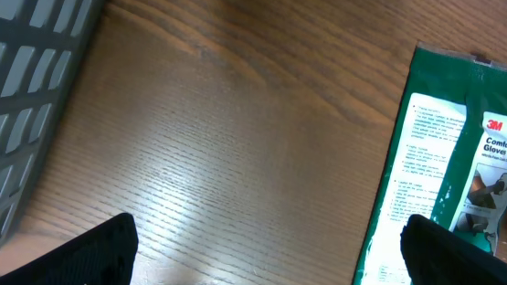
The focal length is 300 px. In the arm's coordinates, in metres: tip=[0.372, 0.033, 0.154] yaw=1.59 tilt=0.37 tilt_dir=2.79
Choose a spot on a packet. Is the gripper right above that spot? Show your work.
Packet: at (472, 106)
Going straight down, the gripper lands at: (239, 144)
Error right in the picture ~ 0.213 m
Error up in the picture ~ 0.035 m
Picture right, in the arm's axes = (cos(yaw), sin(yaw)) = (cos(1.59), sin(1.59)) = (-0.019, 1.000)
Picture up, in the arm's axes = (-sin(yaw), cos(yaw)) = (-1.000, -0.019)
Move = error right * picture right + error up * picture up = 0.213 * (-0.019, 1.000) + 0.035 * (-1.000, -0.019) = (-0.039, 0.212) m
New position = tip + move = (0.372, 0.033) + (-0.039, 0.212) = (0.333, 0.245) m
Length of the move = sqrt((-0.039)**2 + 0.212**2) = 0.216 m
Lined up (within 0.02 m)? 0.216 >= 0.02, so no
